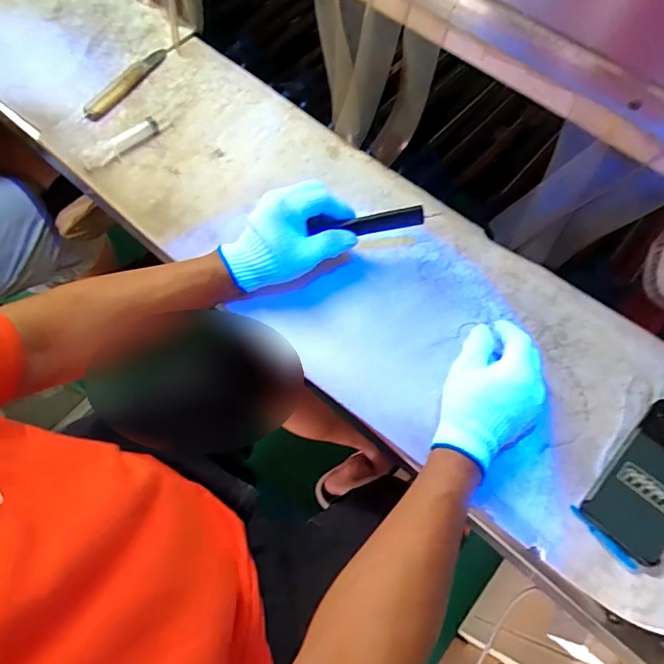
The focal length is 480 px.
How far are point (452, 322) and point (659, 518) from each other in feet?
0.933

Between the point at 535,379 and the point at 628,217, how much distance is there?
19.8 centimetres

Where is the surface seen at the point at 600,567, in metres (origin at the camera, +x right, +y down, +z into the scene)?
(0.263, 0.231, 0.468)

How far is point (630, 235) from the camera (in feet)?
2.202

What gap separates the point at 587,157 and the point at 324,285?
0.311 meters

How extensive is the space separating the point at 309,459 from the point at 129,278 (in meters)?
0.901

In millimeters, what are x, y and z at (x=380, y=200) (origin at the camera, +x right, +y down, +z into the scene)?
(67, -181, 655)

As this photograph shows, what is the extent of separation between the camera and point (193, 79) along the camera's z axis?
73.6 centimetres

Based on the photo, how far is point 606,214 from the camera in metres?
0.504

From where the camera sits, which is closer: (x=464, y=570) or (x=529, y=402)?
(x=529, y=402)

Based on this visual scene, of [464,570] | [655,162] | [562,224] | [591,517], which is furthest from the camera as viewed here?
[464,570]

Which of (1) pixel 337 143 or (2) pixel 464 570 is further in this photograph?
(2) pixel 464 570

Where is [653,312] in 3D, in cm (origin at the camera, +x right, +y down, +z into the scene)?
(45.1, -2.7, 67.1)

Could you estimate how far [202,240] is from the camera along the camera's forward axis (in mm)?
626

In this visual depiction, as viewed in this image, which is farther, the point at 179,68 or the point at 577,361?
the point at 179,68

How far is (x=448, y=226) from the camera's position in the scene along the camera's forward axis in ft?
2.075

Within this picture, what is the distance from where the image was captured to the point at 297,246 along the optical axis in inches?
21.02

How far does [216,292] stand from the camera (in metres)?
0.554

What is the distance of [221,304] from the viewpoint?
574 mm

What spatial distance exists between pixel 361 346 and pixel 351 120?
33.1 cm

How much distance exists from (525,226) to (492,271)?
0.216 feet

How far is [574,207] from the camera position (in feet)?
1.713

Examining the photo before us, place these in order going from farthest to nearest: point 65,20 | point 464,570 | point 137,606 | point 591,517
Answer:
point 464,570 > point 65,20 > point 591,517 > point 137,606
